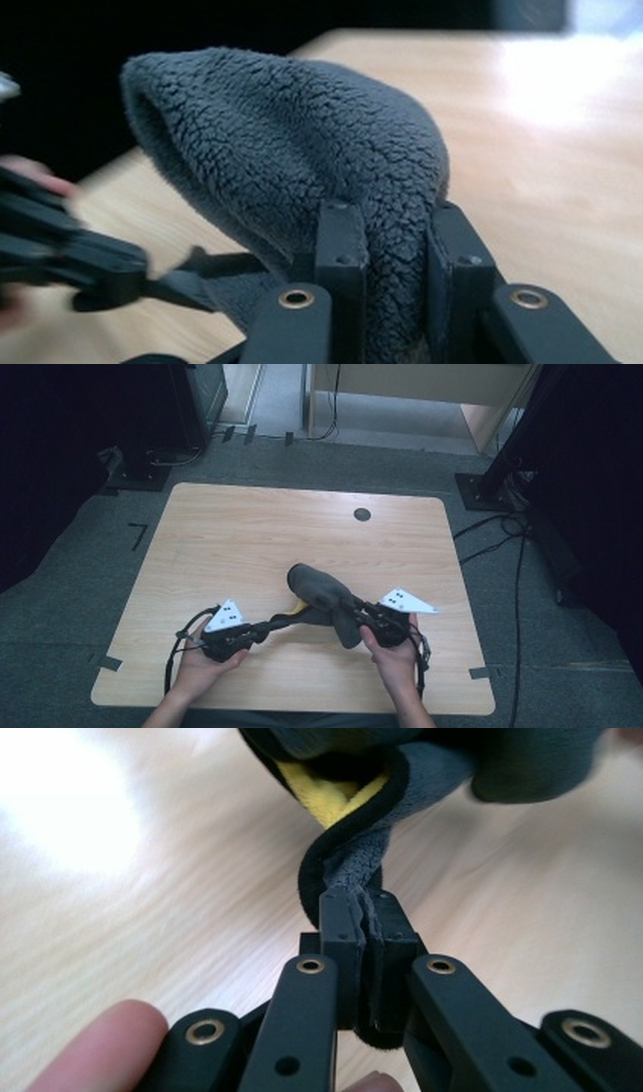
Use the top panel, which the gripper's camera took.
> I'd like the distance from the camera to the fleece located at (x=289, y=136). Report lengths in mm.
It's 119mm away.
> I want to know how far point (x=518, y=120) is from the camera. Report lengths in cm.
Somewhere near 34.0cm.
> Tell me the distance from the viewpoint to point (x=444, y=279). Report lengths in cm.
Point (x=444, y=279) sits about 7.4cm away.
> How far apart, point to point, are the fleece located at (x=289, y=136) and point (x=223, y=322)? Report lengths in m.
They're about 0.184m apart.
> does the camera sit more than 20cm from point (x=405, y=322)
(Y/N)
N
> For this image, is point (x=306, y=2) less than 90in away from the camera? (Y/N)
Y
